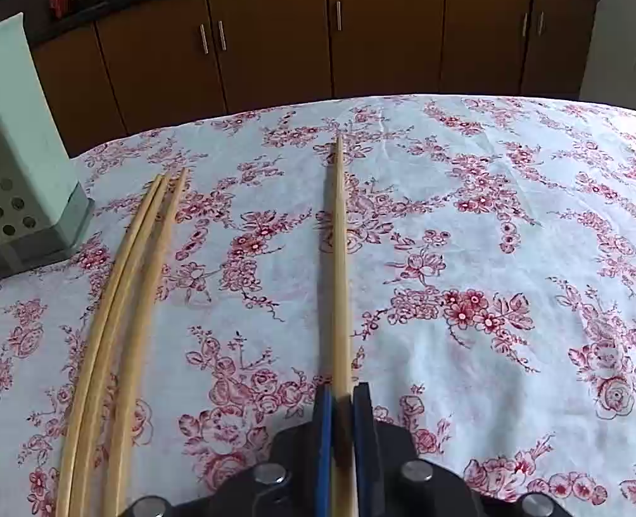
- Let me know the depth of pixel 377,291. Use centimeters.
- About 16.4 cm.
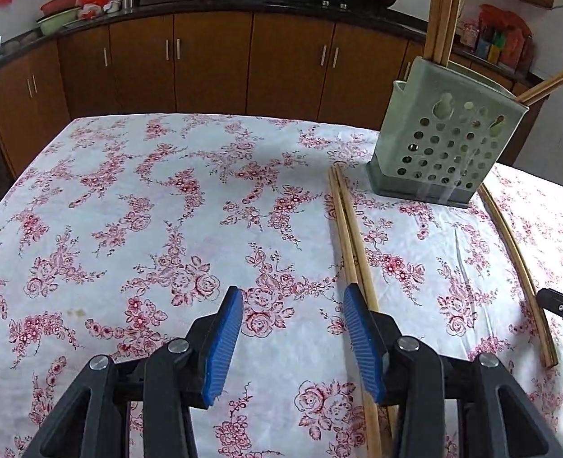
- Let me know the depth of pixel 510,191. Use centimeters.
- About 32.9 cm.
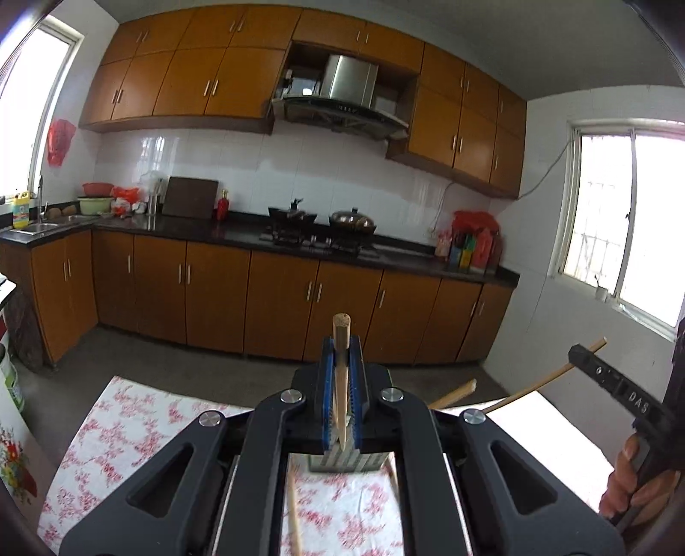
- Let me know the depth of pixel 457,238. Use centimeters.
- About 208.0 cm.
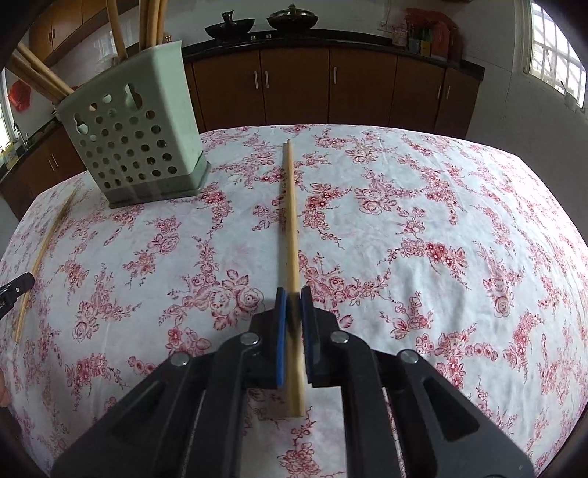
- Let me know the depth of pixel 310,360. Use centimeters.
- About 7.2 cm.
